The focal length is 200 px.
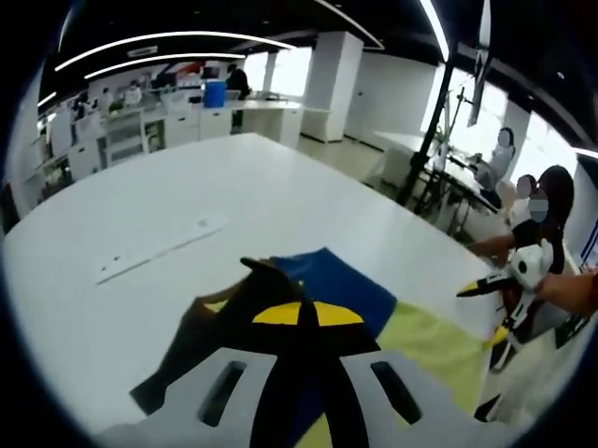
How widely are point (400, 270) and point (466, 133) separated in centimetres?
393.9

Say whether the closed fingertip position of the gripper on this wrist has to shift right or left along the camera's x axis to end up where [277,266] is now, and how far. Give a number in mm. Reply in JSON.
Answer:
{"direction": "left", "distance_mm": 42}

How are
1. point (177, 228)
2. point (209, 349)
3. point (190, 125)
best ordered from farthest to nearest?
point (190, 125) → point (177, 228) → point (209, 349)

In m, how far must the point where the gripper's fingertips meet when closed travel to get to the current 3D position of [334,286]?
0.169

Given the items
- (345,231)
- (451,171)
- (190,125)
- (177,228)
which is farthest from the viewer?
(190,125)

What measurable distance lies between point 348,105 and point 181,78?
4.559 m

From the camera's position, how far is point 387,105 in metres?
3.630

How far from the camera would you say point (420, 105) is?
3181 millimetres

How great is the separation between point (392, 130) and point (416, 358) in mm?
4590

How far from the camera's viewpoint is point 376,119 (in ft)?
12.911

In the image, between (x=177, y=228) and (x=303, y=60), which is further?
(x=303, y=60)

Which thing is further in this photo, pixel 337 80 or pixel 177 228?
pixel 337 80

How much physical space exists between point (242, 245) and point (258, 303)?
0.439ft

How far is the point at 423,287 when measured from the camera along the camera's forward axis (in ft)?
1.007

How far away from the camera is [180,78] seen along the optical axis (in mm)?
3549

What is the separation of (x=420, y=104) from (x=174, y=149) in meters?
4.444

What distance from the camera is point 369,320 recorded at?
0.784ft

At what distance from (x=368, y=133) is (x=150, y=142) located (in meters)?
4.287

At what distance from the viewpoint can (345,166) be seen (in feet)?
9.495

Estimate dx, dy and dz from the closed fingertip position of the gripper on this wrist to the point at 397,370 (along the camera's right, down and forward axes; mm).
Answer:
(33, -1, -77)

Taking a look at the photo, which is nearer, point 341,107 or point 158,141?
point 158,141

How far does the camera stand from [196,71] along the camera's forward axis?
3.804 meters

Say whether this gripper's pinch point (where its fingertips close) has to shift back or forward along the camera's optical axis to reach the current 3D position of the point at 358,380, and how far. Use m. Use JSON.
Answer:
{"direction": "back", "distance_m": 0.078}

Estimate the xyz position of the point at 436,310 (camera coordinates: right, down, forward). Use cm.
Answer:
(22.5, 15.5, 26.7)

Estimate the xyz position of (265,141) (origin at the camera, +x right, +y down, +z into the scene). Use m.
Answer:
(-0.183, -0.355, 0.821)

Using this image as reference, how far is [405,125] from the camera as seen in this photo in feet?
11.717

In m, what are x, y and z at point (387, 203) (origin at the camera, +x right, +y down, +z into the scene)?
(0.233, -0.054, 0.545)
